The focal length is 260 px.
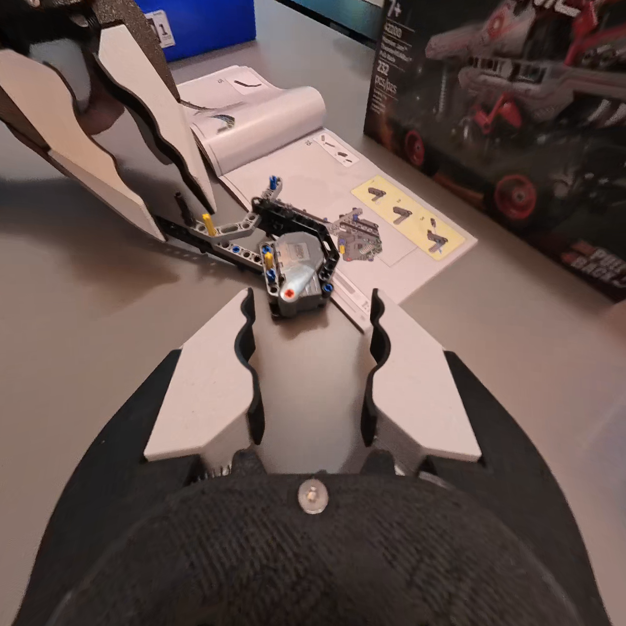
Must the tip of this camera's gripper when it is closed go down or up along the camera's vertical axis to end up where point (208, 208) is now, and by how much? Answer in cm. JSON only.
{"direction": "up", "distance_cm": 6.0}

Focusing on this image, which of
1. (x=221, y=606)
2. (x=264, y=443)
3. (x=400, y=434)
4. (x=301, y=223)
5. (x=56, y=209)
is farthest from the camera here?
(x=56, y=209)

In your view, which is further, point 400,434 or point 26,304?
point 26,304

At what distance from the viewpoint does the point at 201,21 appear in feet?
1.08

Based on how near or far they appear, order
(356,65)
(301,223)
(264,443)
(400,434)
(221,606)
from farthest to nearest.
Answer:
(356,65) > (301,223) > (264,443) > (400,434) > (221,606)

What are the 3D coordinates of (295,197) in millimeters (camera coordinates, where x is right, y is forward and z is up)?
(-15, 233, 102)

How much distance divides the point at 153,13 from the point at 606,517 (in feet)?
1.92

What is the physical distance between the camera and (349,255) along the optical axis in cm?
20.5

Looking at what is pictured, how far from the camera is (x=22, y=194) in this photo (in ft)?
0.78

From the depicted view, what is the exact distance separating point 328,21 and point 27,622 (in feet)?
2.06

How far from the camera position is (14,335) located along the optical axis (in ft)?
0.58

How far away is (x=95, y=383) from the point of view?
0.537 feet

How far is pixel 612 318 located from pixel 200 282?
29.4 cm

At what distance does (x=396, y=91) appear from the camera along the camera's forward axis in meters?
0.23

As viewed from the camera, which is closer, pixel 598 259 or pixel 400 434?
pixel 400 434

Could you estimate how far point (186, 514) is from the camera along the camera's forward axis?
0.05 meters

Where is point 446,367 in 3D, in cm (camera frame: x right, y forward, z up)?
(4.2, 8.3, -1.7)

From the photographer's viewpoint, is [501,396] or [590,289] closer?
[501,396]

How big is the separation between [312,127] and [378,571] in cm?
32.0

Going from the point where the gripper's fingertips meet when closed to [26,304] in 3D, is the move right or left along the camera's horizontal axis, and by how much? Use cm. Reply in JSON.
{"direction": "left", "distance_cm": 20.5}

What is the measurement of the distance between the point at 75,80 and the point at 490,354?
0.31 metres

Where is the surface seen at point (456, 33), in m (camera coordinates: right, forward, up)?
(0.094, 0.172, 0.183)

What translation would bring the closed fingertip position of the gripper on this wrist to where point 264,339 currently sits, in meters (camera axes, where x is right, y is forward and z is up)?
(-0.032, 0.024, -0.032)

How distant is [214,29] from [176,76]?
3.41 inches

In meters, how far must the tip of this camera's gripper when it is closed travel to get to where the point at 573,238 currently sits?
0.19

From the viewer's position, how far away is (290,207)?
20.0cm

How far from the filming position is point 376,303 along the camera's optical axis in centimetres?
12.3
